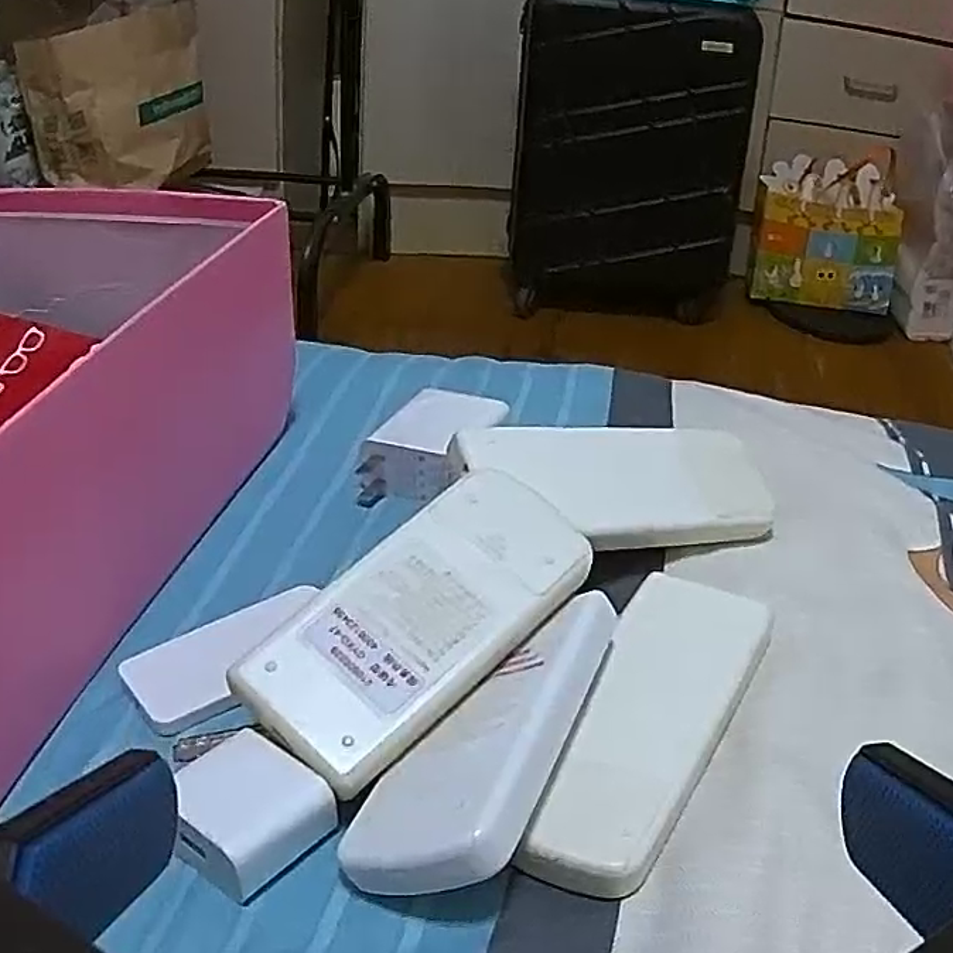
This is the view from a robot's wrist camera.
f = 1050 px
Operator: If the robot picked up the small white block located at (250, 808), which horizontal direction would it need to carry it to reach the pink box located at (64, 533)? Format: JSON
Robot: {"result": "left"}
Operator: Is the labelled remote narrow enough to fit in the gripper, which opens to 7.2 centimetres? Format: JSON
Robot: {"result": true}
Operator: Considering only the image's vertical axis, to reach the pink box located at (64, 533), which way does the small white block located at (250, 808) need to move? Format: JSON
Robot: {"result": "up"}
